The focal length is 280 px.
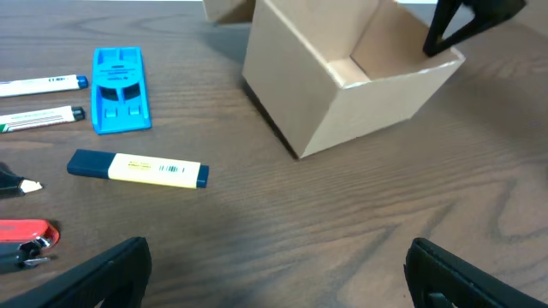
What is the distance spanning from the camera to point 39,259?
191 mm

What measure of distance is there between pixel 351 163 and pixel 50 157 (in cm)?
29.5

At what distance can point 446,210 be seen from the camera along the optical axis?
0.284m

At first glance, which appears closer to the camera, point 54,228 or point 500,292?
point 500,292

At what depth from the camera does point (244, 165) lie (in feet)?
0.926

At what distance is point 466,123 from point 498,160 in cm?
7.0

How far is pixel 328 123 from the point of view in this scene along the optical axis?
0.252 m

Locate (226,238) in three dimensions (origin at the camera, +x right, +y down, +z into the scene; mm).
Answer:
(-41, 69, 228)

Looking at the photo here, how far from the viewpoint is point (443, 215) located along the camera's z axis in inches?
11.00

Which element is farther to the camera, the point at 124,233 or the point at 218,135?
the point at 218,135

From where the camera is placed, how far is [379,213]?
269 millimetres

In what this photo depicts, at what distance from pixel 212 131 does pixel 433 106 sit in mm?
328

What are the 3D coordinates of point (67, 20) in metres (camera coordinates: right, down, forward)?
(-0.318, -0.205, 0.418)

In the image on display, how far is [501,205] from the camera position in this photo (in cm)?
30.0

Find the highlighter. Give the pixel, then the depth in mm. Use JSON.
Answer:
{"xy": [137, 168], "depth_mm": 240}

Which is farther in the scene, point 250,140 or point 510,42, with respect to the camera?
point 510,42

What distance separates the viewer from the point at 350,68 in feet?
1.357

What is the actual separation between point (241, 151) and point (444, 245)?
21.5cm
